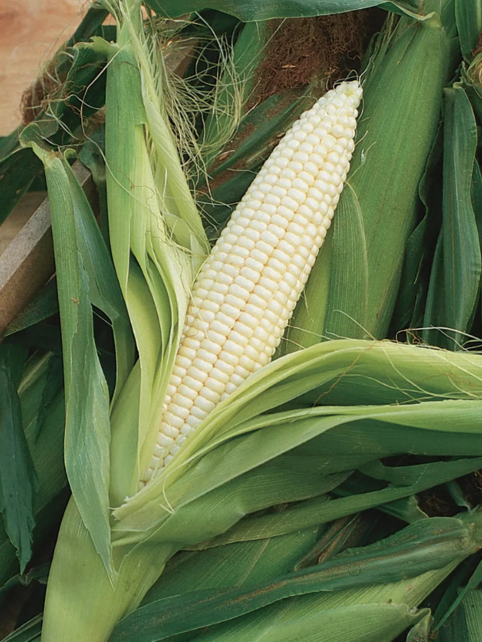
Prompt: How much does the corn cob at 257,267 measure along its longest side?
Response: 7.5 inches.

Prompt: Width of the dried brown silk tuft at 309,50 please.
Response: 1.4 inches.

Prompt: the corn cob at 257,267 how wide
Response: 1.6 inches.

Prompt: Give me the direct distance from the dried brown silk tuft at 309,50 to the corn cob at 257,267.
Response: 4.6 inches.

